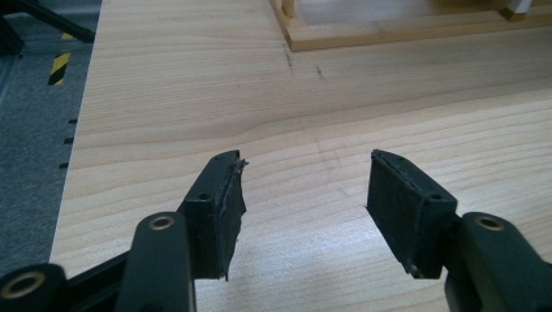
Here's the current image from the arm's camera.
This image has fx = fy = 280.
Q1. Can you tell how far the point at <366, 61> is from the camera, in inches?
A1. ~9.0 in

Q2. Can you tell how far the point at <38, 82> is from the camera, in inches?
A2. ~42.5 in

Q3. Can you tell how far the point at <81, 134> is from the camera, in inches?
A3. ~6.9 in

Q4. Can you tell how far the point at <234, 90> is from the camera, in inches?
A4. ~8.0 in

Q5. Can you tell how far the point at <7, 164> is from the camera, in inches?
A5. ~34.4 in

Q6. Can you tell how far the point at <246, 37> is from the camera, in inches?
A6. ~9.5 in

